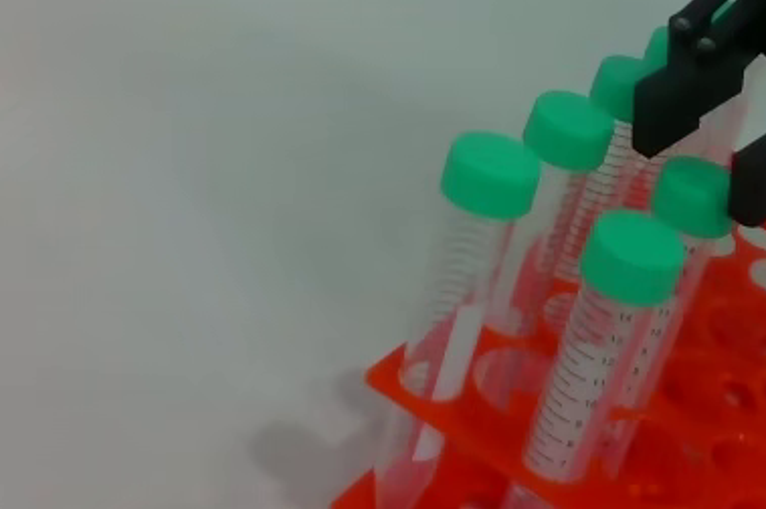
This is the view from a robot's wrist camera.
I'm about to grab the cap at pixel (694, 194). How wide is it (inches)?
0.7 inches
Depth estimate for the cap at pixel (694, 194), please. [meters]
It's roughly 0.289 meters from the lens.
